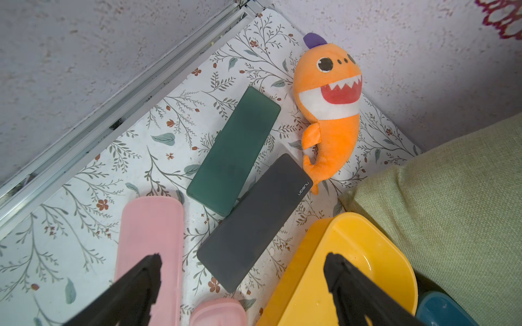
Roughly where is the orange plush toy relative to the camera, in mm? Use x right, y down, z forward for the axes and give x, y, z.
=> (118, -115, 266)
